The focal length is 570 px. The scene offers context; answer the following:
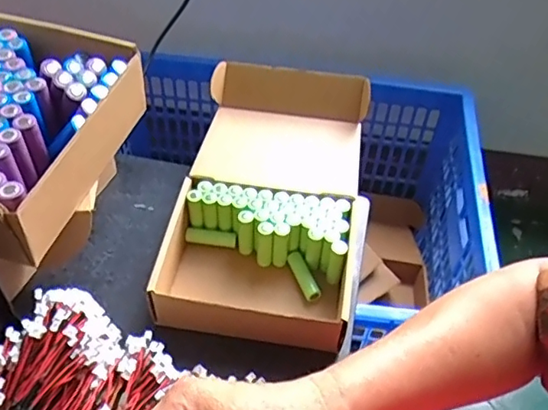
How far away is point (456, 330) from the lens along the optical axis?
34.4cm

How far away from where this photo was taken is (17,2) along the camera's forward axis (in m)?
1.789

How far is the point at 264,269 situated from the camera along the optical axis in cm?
53.9

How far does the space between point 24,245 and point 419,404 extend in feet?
0.963

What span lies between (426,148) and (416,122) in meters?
0.086

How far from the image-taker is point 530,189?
1.571 metres

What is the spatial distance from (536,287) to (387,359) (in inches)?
4.74

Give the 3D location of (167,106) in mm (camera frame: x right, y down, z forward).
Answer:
(-296, -275, 1581)

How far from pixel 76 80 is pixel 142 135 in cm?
116.1

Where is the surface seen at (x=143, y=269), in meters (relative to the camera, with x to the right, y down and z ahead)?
(-0.122, 0.060, 0.529)

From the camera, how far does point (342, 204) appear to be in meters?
0.527

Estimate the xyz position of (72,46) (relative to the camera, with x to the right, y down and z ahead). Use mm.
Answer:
(-195, -153, 546)

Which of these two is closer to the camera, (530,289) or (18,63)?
(530,289)

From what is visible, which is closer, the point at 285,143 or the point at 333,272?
the point at 333,272

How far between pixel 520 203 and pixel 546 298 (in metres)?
1.346

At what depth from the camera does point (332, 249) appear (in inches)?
19.58

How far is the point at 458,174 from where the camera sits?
131.2 centimetres

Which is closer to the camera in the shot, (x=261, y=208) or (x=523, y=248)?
(x=261, y=208)

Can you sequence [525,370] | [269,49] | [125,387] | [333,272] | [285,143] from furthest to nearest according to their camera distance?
[269,49] > [285,143] > [333,272] > [125,387] > [525,370]

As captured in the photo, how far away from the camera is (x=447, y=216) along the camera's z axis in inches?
52.44

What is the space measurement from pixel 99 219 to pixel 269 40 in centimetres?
96.5

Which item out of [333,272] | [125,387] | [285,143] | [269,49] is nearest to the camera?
[125,387]

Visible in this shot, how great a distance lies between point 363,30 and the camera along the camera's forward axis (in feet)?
3.947
